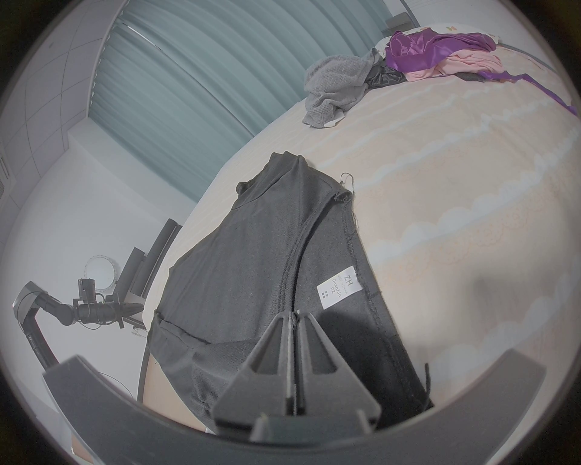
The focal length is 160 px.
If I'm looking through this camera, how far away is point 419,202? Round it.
10cm
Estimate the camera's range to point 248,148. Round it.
86cm
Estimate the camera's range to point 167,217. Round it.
203cm
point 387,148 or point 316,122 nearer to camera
Point 387,148
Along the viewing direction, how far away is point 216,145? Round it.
153cm
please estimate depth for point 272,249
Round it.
17cm
